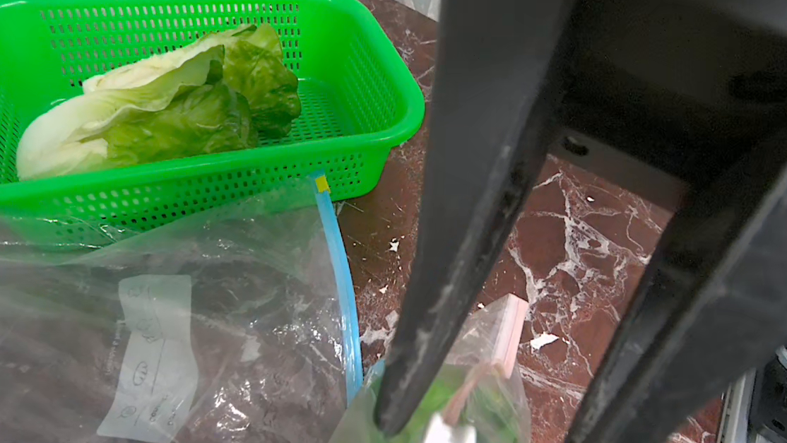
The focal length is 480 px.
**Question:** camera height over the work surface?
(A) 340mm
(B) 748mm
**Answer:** A

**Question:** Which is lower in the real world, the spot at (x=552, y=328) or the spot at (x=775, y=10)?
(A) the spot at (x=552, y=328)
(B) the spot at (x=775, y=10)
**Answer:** A

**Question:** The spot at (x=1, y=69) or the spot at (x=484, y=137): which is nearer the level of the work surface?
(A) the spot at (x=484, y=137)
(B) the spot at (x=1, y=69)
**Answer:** B

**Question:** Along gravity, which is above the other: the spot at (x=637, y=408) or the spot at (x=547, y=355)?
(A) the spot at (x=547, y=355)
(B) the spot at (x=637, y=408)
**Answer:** B

